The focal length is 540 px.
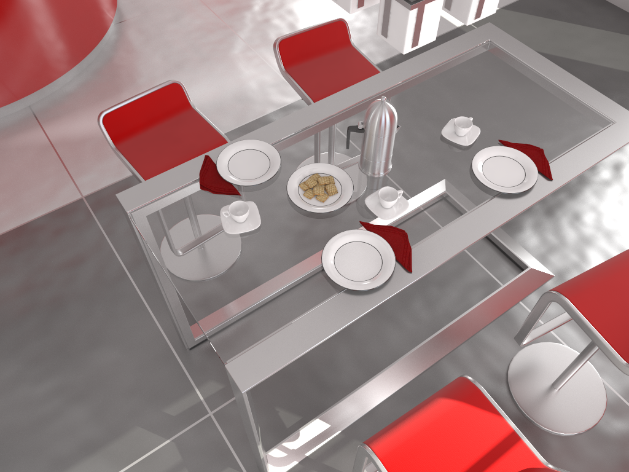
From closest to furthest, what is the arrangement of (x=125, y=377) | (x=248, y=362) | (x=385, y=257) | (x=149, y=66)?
(x=248, y=362) < (x=385, y=257) < (x=125, y=377) < (x=149, y=66)

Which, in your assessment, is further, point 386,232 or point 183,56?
point 183,56

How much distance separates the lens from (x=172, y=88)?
2335 mm

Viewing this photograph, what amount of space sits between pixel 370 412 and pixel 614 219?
175 cm

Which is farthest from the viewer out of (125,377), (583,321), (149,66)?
(149,66)

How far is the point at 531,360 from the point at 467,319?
324mm

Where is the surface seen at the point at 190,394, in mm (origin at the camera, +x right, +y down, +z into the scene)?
(-544, 692, 2384)

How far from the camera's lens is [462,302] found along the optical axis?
2.66 meters

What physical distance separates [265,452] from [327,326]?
85 cm

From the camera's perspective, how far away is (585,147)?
188 cm

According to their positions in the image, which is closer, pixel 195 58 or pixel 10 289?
pixel 10 289

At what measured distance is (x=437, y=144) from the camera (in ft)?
6.20

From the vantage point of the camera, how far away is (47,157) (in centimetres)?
324

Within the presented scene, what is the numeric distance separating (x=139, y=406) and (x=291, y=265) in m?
1.21

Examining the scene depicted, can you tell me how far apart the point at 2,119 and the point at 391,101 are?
8.79 ft

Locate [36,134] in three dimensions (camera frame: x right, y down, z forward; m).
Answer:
(-1.71, -0.62, 3.36)

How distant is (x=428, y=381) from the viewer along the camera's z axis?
2420 mm

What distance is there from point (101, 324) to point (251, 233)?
131cm

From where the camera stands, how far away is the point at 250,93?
11.8 ft

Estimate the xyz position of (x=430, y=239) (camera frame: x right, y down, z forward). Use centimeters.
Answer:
(35, 1, 164)

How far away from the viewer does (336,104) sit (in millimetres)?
2014

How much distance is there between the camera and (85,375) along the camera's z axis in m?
2.43

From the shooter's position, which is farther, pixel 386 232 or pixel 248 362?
pixel 386 232
